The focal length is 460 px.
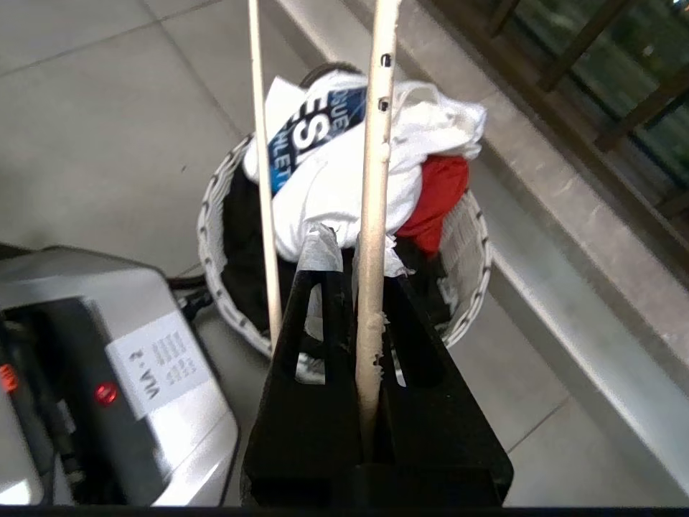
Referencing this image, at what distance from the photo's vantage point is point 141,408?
53.8 cm

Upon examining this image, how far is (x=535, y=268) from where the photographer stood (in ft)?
2.835

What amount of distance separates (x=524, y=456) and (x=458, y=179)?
1.807 feet

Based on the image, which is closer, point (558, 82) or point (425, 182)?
point (425, 182)

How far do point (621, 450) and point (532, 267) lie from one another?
37.3 centimetres

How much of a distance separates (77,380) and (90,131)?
61.6 centimetres

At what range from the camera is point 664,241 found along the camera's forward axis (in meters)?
0.711

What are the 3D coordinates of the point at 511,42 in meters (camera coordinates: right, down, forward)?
(0.271, -0.355, 0.785)

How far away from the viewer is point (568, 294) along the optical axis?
32.58 inches

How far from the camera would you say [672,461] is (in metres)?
0.812

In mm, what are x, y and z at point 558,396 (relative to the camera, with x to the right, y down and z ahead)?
(405, 262, 915)

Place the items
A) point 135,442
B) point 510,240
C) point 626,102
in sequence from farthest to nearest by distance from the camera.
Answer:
1. point 510,240
2. point 626,102
3. point 135,442

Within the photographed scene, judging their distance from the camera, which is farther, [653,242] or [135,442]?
[653,242]

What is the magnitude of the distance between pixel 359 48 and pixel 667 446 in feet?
2.991

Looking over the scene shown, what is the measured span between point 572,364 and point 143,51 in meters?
1.124

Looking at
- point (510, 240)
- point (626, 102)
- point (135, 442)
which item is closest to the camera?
point (135, 442)

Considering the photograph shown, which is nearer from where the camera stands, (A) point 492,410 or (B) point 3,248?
(B) point 3,248

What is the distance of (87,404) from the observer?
532mm

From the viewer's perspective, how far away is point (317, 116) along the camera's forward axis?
546 millimetres

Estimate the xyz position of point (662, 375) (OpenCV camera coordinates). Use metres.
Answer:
(0.484, 0.178, 0.746)

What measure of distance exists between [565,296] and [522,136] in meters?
0.286

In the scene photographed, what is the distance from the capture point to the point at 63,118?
0.938 m

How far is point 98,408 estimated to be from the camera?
1.744 feet
